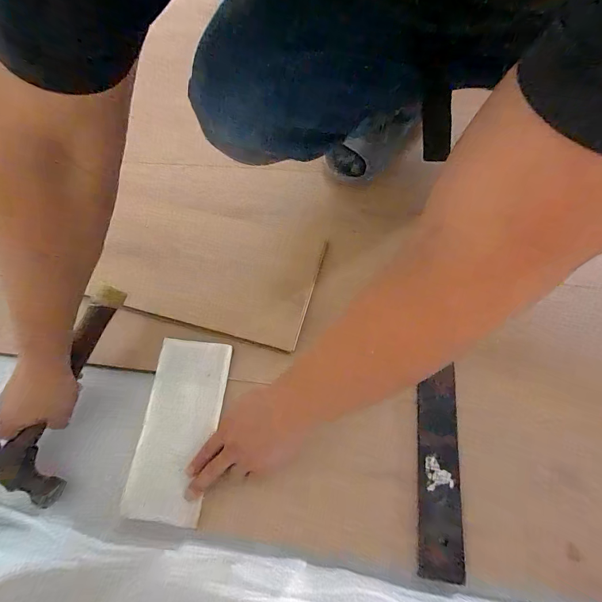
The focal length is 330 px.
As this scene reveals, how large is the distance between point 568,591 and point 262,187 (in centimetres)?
71.8

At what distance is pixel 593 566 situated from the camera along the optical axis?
38.7 centimetres

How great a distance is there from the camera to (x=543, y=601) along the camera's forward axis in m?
0.39

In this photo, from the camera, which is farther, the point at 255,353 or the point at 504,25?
the point at 255,353

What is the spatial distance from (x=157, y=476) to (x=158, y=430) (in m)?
0.06

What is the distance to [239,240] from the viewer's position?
607 mm

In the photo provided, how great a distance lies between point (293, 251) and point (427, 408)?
1.146ft

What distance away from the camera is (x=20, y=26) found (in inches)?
7.77

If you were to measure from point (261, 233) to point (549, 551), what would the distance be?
620 mm

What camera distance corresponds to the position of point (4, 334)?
0.94m

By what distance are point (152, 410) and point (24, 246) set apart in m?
0.26

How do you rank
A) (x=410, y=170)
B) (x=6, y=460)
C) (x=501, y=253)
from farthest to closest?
(x=410, y=170)
(x=6, y=460)
(x=501, y=253)

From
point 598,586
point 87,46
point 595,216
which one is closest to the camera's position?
point 595,216

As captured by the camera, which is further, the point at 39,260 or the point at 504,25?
the point at 39,260

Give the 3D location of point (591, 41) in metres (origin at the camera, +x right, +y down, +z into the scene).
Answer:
(0.184, -0.164, 0.206)

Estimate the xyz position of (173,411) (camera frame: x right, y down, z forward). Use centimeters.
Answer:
(-18.0, 15.6, 46.0)

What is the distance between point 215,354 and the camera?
490 mm

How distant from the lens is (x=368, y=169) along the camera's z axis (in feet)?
1.94

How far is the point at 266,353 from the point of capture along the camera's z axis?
51.5 centimetres

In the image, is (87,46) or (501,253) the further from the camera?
(87,46)

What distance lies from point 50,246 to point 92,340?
182 millimetres

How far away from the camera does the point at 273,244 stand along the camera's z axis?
2.030 feet

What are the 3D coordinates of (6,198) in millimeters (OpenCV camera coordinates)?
(-248, -87, 275)
